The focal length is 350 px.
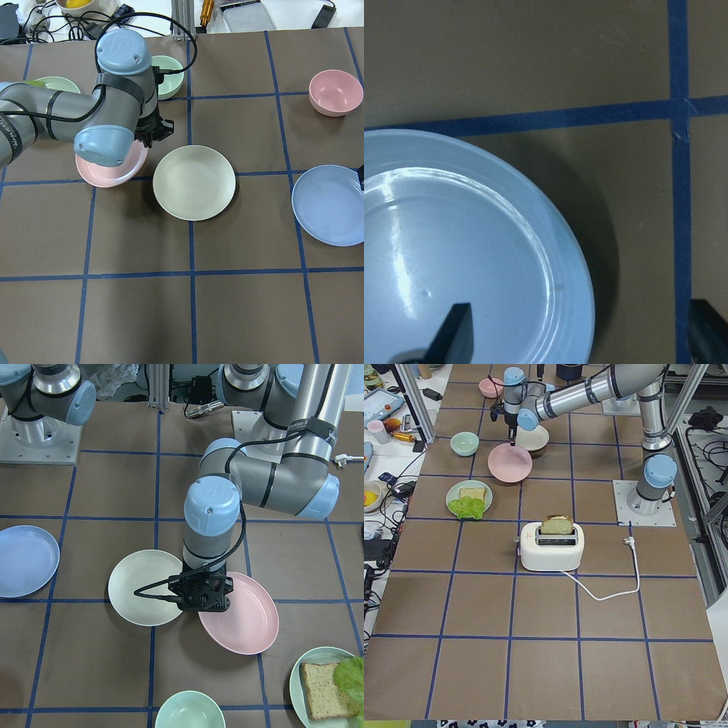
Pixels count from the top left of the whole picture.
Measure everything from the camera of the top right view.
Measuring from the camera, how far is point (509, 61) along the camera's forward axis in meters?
0.19

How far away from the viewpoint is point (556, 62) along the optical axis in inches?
7.49

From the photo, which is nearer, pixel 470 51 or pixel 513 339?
pixel 470 51

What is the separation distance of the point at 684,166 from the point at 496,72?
11.6cm

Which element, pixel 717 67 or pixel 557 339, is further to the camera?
pixel 557 339

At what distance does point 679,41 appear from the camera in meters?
0.18

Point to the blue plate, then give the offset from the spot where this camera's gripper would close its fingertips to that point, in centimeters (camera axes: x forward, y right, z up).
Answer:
[422, 243], offset (4.9, -8.7, 2.2)

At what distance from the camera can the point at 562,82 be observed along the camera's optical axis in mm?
192

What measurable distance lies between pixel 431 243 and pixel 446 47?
11.2cm

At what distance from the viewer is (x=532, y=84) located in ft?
0.63

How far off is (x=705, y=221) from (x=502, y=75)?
14.1 cm

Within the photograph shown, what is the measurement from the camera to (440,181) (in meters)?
0.20

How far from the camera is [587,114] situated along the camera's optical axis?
0.19 m

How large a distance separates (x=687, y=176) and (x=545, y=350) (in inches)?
5.25

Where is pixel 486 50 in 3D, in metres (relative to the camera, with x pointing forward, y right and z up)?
(0.191, -0.032, 0.071)

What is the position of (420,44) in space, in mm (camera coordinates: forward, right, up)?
(192, -68, 75)

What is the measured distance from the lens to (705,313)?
0.13 m
